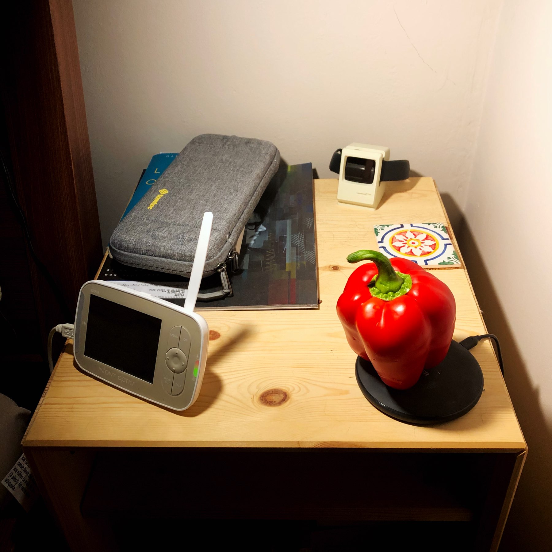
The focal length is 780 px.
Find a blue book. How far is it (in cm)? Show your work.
Pixel: (149, 178)
Endpoints: (121, 219), (168, 153)
Span in pixels = √((168 - 121)² + (219 - 153)²) = 81 px
True span ≈ 9.5 cm
Depth = focal length · true span / span in pixels = 780 · 9.5 / 81 = 91.5 cm
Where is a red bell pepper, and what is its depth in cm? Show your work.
Pixel: (397, 317)
Endpoints: (362, 249), (421, 373)
Span in pixels = √((421 - 362)² + (373 - 249)²) = 137 px
True span ≈ 10.7 cm
Depth = focal length · true span / span in pixels = 780 · 10.7 / 137 = 60.9 cm
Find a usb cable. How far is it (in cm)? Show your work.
Pixel: (63, 332)
Endpoints: (49, 372), (66, 324)
Span in pixels = √((66 - 49)² + (372 - 324)²) = 51 px
True span ≈ 4.7 cm
Depth = focal length · true span / span in pixels = 780 · 4.7 / 51 = 71.9 cm
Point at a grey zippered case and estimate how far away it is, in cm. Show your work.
Pixel: (193, 195)
Endpoints: (129, 265), (270, 142)
Span in pixels = √((270 - 129)² + (265 - 142)²) = 187 px
True span ≈ 19.4 cm
Depth = focal length · true span / span in pixels = 780 · 19.4 / 187 = 80.9 cm
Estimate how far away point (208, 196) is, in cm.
81.6
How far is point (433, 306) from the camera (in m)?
0.60
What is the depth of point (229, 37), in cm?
88.6
